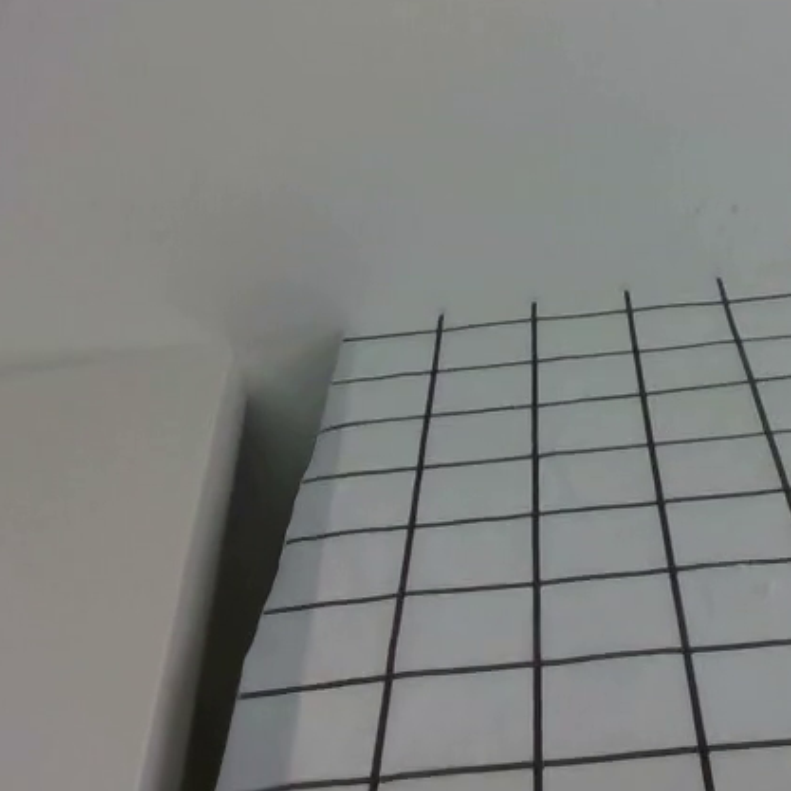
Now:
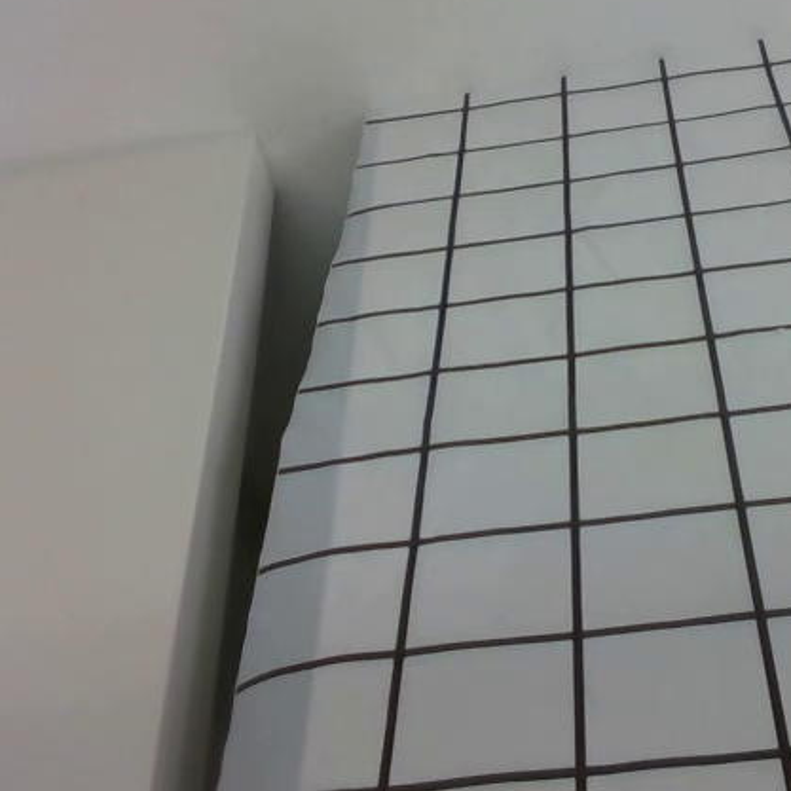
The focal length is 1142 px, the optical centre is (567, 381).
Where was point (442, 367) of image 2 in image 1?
[409, 589]
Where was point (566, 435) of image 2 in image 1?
[530, 667]
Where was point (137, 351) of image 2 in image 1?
[101, 565]
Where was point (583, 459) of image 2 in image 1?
[546, 694]
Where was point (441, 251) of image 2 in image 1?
[411, 470]
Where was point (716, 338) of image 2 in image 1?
[678, 571]
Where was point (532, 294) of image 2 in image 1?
[499, 518]
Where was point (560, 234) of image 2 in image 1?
[527, 458]
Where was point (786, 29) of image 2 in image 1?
[742, 269]
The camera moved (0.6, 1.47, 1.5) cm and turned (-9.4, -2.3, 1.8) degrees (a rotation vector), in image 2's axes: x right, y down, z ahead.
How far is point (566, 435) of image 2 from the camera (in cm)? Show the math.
In image 1: (530, 667)
Lens distortion: small
With the camera's turn undone = (530, 667) rotated by (9.4, 2.3, -1.8) degrees = (582, 474)
Disparity in y = 474 − 435 = 39 px
Pixels from centre = 474 − 381 = 93 px
Depth = (focal length × move down − pixels from centre × move ahead) ÷ disparity = (1142 × 1.47 − 93 × 1.5) ÷ 39 = (1678.74 − 139.5) ÷ 39 = 1539.24 ÷ 39 = 39.5 cm
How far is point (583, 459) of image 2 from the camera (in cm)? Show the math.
In image 1: (546, 694)
Lens distortion: small
With the camera's turn undone = (546, 694) rotated by (9.4, 2.3, -1.8) degrees = (599, 499)
Disparity in y = 499 − 459 = 40 px
Pixels from centre = 499 − 381 = 118 px
Depth = (focal length × move down − pixels from centre × move ahead) ÷ disparity = (1142 × 1.47 − 118 × 1.5) ÷ 40 = (1678.74 − 177) ÷ 40 = 1501.74 ÷ 40 = 37.5 cm
